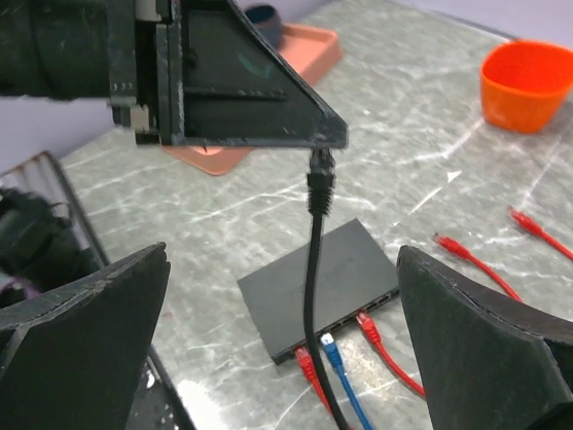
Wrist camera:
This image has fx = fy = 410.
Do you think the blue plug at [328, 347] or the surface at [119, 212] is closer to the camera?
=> the blue plug at [328, 347]
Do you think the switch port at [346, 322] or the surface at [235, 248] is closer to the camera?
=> the switch port at [346, 322]
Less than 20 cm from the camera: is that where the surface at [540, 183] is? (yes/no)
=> no
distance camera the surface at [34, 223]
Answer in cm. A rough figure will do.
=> 45 cm
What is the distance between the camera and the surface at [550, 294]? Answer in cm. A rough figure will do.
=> 40 cm
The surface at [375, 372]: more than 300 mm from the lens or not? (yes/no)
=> yes
